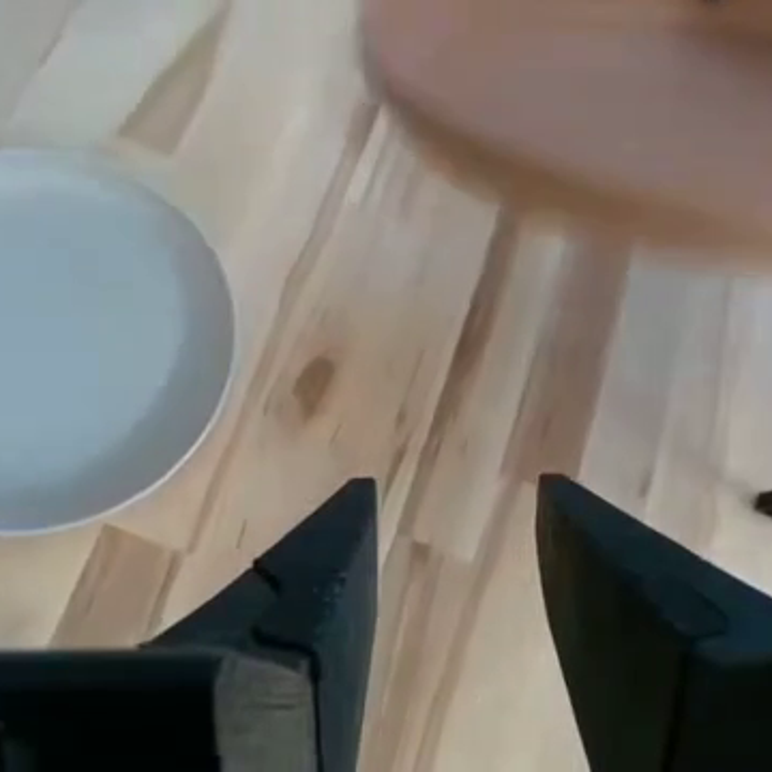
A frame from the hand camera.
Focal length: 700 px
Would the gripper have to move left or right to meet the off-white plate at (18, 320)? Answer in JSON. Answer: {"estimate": "left"}
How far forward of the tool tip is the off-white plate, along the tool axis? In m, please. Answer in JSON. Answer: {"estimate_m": 0.230}
